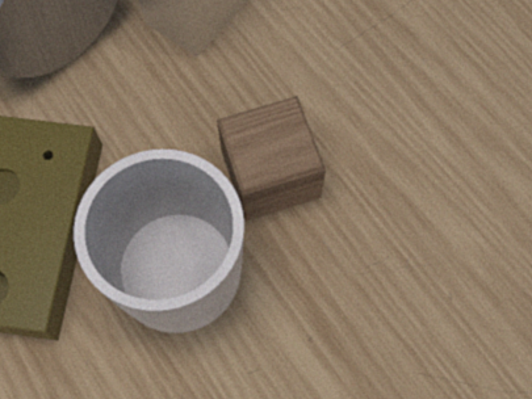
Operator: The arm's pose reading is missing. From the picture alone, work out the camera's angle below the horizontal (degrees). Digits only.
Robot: 70
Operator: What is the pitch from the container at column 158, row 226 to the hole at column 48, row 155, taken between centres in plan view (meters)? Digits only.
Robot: 0.070
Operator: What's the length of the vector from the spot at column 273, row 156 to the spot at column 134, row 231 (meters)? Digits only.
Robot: 0.068
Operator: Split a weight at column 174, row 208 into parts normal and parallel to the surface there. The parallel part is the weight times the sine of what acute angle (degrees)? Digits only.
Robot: 86
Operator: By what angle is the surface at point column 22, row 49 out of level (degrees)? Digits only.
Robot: 90
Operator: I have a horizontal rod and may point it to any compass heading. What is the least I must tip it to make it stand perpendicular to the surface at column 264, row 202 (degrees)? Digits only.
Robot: 0
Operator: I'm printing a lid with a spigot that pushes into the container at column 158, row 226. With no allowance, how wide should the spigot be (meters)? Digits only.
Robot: 0.052
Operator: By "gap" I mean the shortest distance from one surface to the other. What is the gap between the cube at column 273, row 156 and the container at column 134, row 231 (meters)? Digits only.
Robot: 0.007
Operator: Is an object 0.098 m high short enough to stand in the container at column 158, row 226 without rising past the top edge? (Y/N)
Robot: N.
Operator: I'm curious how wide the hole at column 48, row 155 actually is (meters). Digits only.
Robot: 0.004
